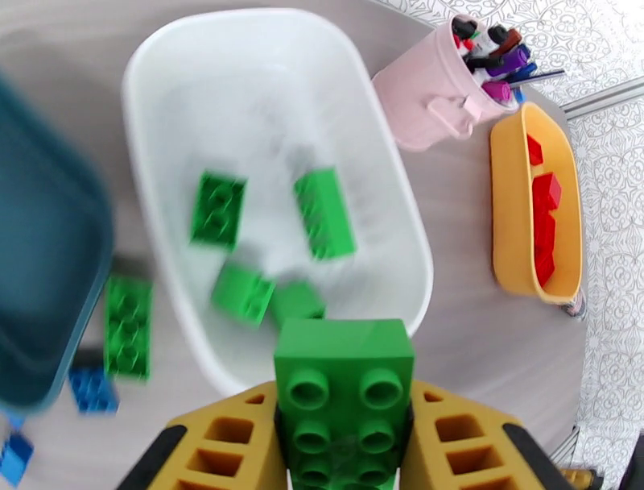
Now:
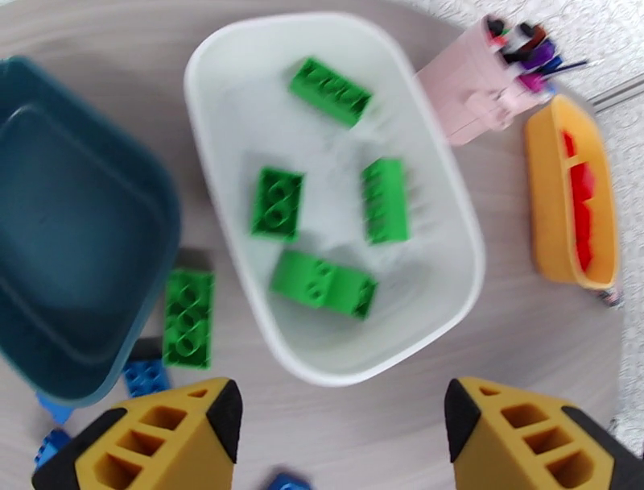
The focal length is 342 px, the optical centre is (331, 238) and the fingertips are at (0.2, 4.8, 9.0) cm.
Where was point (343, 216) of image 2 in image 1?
[287, 225]
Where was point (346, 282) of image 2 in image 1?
[286, 299]
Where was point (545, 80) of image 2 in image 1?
[513, 88]
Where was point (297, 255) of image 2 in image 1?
[237, 268]
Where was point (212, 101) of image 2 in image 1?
[152, 101]
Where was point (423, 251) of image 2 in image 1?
[371, 263]
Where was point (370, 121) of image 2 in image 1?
[321, 123]
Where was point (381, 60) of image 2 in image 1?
[338, 58]
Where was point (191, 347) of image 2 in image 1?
[131, 357]
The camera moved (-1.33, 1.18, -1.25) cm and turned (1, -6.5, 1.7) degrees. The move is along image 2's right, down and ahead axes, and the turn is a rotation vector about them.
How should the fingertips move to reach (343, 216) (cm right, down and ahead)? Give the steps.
Same point in image 1: (287, 225)
Lens distortion: small
Without the rotation = (287, 225) rotated by (-1, 6.5, -1.7) degrees = (326, 232)
Disparity in x = 326 - 343 = -17 px
Pixels from centre = 326 - 331 = -5 px
Depth = (focal length * move right - pixels from centre * move ahead) / disparity = (342 * (-1.33) - (-5) * (-1.25)) / (-17) = (-454.86 - 6.25) / (-17) = -461.11 / (-17) = 27.1 cm
Right of the camera = (x - centre x) * depth / focal length = (343 - 331) * 27.1 / 342 = 1.0 cm
Down from the camera = (y - centre y) * depth / focal length = (216 - 238) * 27.1 / 342 = -1.7 cm
From the fingertips = (right, down, depth) - fingertips = (1.0, -1.7, 27.1) - (0.2, 4.8, 9.0) = (0.8, -6.5, 18.1) cm
Would closing now pinch that exact spot? no
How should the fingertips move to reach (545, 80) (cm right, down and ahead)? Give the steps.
Same point in image 1: (513, 88)
Lens distortion: too large to triangulate
Estimated depth ≈ 20.6 cm
Right of the camera ≈ 17.2 cm
Down from the camera ≈ -12.7 cm
From the fingertips = (right, down, depth) - fingertips = (17.2, -12.7, 20.6) - (0.2, 4.8, 9.0) = (17.0, -17.5, 11.6) cm
Would closing now pinch that exact spot? no
